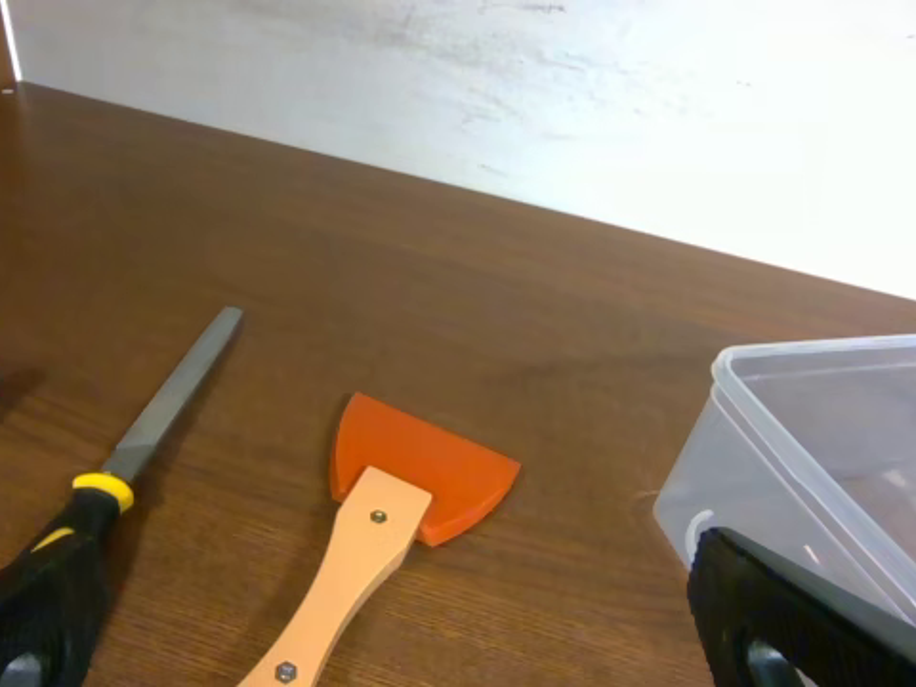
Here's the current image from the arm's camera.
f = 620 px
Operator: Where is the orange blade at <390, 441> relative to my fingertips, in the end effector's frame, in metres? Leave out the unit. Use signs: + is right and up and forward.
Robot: -0.01, -0.11, 0.20
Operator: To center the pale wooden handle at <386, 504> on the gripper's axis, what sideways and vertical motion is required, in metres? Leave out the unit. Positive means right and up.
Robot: -0.01, -0.12
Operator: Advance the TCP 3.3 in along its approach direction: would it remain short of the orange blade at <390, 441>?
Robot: Yes.
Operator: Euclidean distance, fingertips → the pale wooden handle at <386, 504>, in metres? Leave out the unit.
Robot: 0.19
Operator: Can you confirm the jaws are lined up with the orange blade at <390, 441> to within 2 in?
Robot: No.
